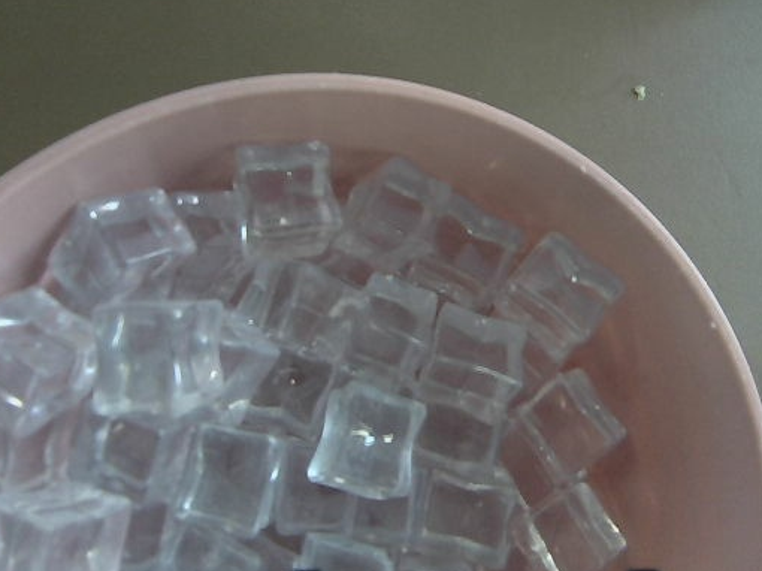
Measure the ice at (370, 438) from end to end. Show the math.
True size ~ 2.6 cm
Endpoints: (354, 494), (384, 392)
Size in pixels = sqrt((384 - 354)**2 + (494 - 392)**2) = 106 px
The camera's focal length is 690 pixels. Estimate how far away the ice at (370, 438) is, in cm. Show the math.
Distance from the camera = focal length * true size / size in pixels = 690 * 2.6 / 106 = 16.9 cm
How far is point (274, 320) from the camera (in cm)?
17.8
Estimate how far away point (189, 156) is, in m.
0.158
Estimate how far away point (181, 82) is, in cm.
23.4
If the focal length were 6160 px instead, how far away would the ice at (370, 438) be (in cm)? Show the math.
Distance from the camera = focal length * true size / size in pixels = 6160 * 2.6 / 106 = 151.1 cm
